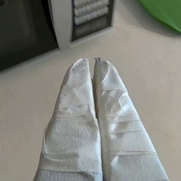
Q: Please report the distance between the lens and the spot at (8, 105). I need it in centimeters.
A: 45.1 centimeters
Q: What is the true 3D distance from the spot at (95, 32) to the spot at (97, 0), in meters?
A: 0.075 meters
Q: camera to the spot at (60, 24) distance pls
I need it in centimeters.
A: 42.8 centimeters
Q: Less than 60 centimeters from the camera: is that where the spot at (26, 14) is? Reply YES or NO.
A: YES
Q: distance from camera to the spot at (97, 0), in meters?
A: 0.435 meters
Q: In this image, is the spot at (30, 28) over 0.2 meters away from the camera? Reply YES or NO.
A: YES
